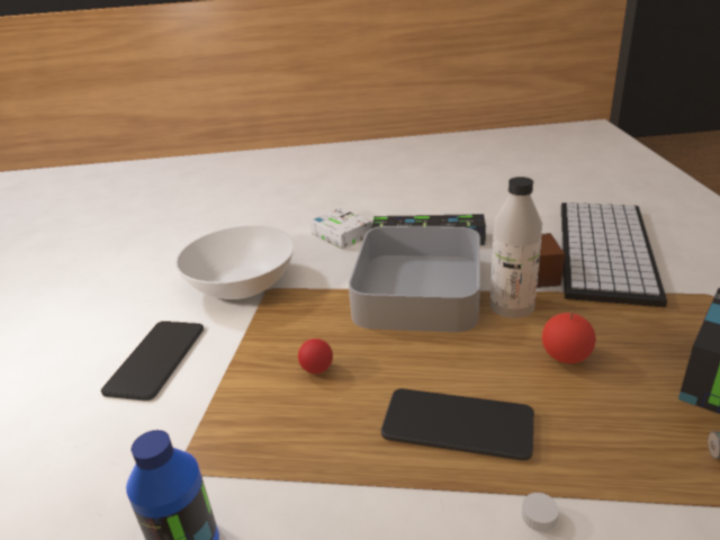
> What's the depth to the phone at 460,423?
61.7 cm
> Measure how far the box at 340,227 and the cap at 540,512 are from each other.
58.9 cm
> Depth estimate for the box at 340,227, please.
99.3 cm
